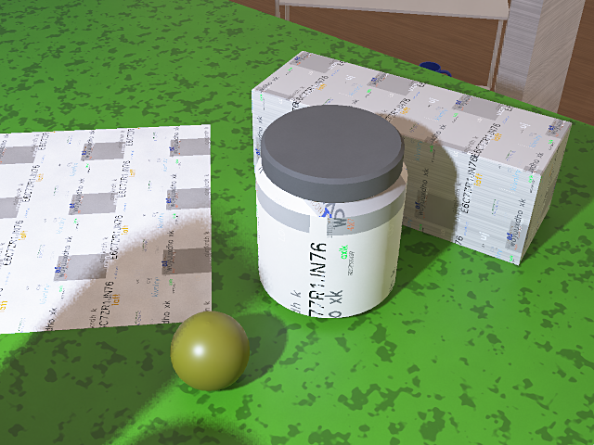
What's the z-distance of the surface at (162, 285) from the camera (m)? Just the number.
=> 0.450
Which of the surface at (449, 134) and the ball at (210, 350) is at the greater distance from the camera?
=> surface at (449, 134)
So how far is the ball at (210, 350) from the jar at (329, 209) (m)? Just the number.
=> 0.090
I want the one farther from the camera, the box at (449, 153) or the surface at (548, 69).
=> surface at (548, 69)
